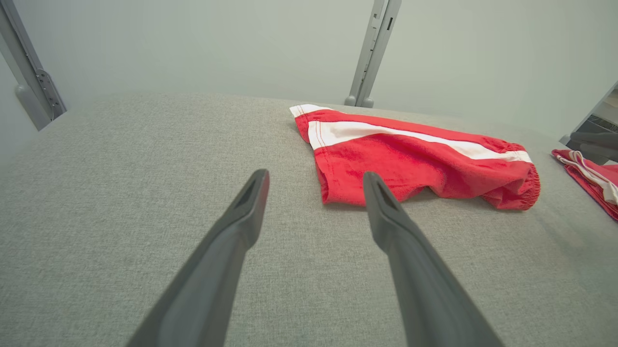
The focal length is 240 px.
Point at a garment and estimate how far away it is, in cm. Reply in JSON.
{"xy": [469, 165], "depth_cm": 26.7}
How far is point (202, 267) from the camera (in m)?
0.061
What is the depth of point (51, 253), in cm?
18.3
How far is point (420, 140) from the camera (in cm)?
28.3
